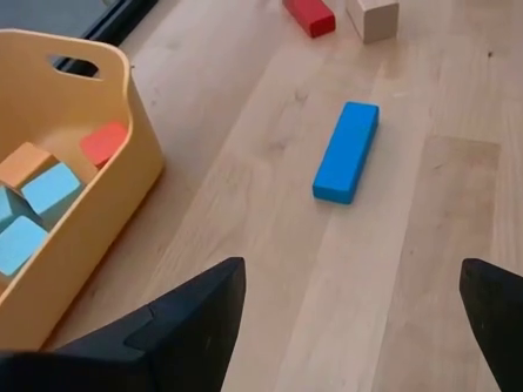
(1) Would a rightward swipe starting at the blue brick at pixel 340,171, as seen by the camera, head toward the orange brick at pixel 28,162?
Solution: no
(2) If I tell someone standing where the camera is to look left of the blue brick at pixel 340,171 to find the orange brick at pixel 28,162, is that correct advice?
Solution: yes
